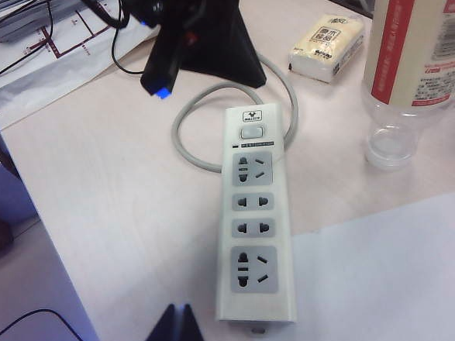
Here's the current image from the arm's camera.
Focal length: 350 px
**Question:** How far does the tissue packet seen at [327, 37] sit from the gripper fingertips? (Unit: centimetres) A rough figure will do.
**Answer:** About 37 cm straight-line.

